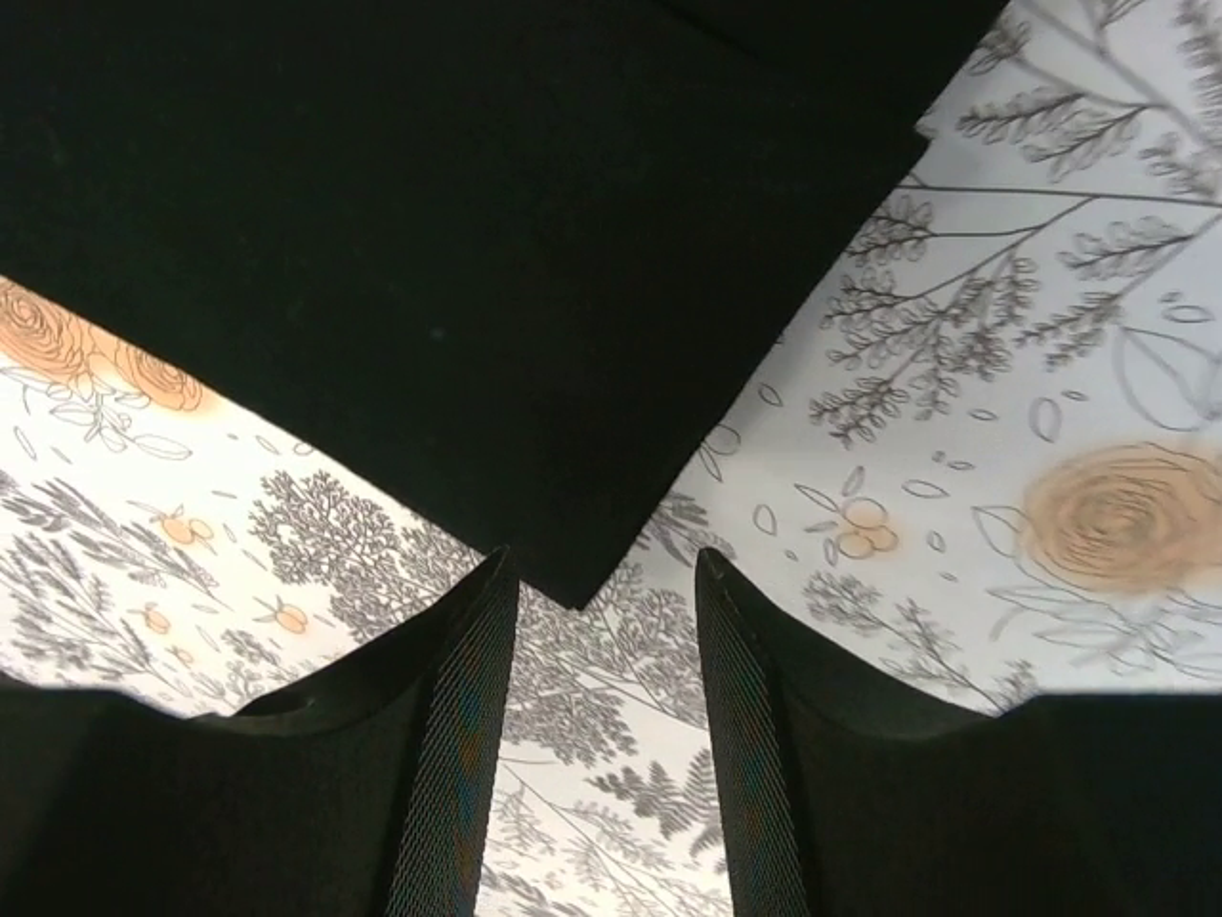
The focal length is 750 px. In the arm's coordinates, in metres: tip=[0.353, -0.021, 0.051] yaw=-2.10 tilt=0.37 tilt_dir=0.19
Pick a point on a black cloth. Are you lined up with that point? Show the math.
Black cloth: pixel (489, 243)
Going straight down, the gripper lands at: (644, 465)
Error right in the image ≈ -0.034 m
Error up in the image ≈ 0.050 m
Image right, in the arm's axes = (cos(yaw), sin(yaw)) = (cos(-2.10), sin(-2.10)) = (-0.505, -0.863)
Image up, in the arm's axes = (-sin(yaw), cos(yaw)) = (0.863, -0.505)
Move = error right × image right + error up × image up = -0.034 × (-0.505, -0.863) + 0.050 × (0.863, -0.505) = (0.060, 0.004) m
New position = tip + move = (0.353, -0.021) + (0.060, 0.004) = (0.413, -0.017) m
Length of the move = √(0.060² + 0.004²) = 0.060 m
Lined up (within 0.02 m)? 0.060 ≥ 0.02, so no
